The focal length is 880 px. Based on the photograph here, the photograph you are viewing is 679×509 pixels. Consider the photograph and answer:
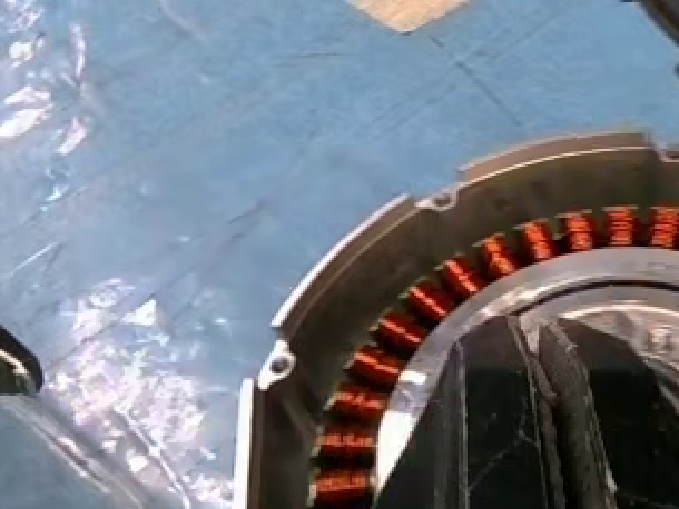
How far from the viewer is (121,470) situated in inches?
5.82

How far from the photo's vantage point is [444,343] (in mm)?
111

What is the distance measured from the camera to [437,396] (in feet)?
0.274

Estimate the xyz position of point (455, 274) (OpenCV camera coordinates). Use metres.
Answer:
(0.016, 0.003, 0.118)

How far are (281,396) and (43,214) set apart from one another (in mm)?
110

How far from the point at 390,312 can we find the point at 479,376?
0.037 metres

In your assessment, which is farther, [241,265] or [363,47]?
[363,47]

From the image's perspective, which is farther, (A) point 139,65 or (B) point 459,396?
(A) point 139,65

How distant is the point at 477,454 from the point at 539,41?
14.0cm

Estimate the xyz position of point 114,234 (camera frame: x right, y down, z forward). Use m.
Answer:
(-0.046, -0.004, 0.190)

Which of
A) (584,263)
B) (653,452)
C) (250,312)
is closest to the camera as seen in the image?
(653,452)

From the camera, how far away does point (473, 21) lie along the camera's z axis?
0.203 meters

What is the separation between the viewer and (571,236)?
11.8cm

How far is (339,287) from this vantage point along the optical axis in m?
0.119

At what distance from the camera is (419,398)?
0.106 meters

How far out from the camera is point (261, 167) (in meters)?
0.189

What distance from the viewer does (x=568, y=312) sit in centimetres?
10.9

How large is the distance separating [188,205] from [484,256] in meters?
0.085

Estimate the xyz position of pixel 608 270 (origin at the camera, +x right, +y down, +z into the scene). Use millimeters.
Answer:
(35, 2, 110)

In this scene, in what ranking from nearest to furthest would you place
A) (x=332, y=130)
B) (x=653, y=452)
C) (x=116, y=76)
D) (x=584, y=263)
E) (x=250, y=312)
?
(x=653, y=452), (x=584, y=263), (x=250, y=312), (x=332, y=130), (x=116, y=76)

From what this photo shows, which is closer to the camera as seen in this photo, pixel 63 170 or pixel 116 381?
pixel 116 381

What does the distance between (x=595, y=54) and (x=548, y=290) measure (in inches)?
3.49

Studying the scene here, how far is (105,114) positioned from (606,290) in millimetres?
150
